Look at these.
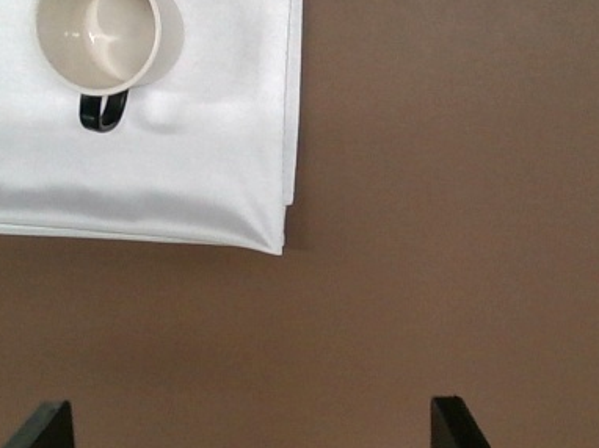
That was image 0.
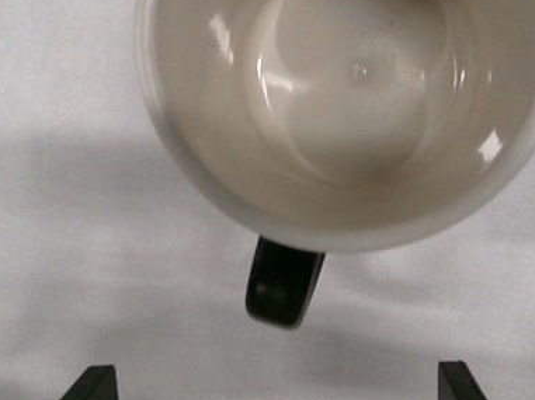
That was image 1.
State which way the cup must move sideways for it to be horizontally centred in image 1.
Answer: Left.
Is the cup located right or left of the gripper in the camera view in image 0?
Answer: Left.
